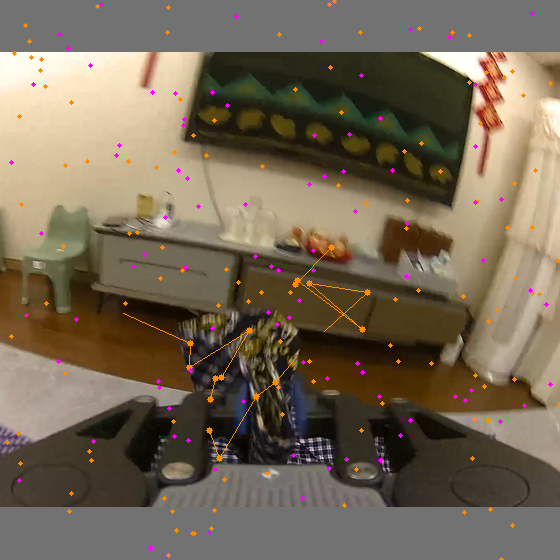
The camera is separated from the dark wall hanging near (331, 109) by 1.3m.
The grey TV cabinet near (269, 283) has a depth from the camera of 1.2m.
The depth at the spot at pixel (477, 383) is 1.4m.
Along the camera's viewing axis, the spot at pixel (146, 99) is 1.2m out.
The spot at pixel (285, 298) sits 1.3m from the camera.
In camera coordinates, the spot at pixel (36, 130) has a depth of 1.2m.
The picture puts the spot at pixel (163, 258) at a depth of 1.2m.
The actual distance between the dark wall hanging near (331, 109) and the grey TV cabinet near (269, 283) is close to 0.9m.
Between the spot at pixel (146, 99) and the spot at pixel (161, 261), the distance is 0.8m.
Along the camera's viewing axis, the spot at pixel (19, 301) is 1.2m out.
